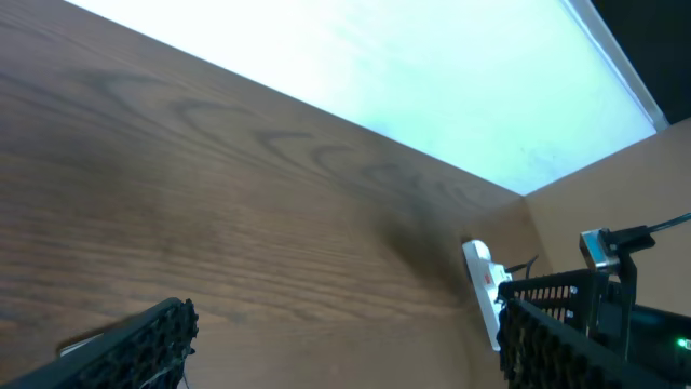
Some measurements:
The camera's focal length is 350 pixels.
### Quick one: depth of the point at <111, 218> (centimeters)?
~32.8 cm

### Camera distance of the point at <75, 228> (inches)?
~12.0 in

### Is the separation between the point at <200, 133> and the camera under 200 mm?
nope

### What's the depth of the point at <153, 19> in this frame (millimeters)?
~427 mm

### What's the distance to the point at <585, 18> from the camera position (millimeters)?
~530 mm

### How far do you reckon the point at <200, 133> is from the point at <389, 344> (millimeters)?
~372 mm

